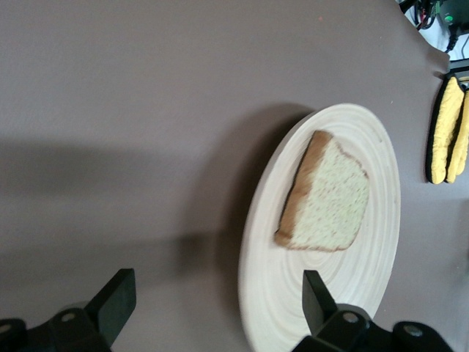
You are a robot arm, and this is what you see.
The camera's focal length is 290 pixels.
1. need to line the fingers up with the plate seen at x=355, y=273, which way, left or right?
right
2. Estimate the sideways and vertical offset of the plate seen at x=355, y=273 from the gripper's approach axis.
right 0.173 metres, then down 0.086 metres
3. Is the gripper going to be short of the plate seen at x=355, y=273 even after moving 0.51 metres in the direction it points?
no
